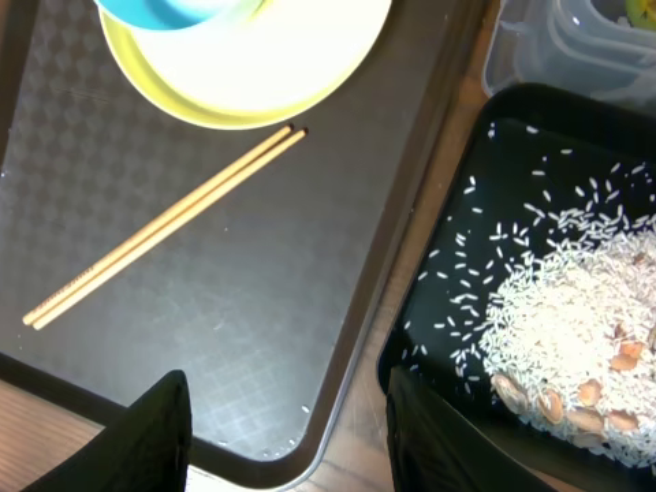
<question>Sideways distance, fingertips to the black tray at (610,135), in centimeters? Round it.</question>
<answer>Just about 18 cm to the right.</answer>
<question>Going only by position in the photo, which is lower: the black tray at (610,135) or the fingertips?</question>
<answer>The fingertips are lower in the photo.</answer>
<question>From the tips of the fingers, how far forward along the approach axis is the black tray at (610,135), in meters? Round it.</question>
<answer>0.17 m or so.</answer>
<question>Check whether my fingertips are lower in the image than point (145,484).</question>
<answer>No.</answer>
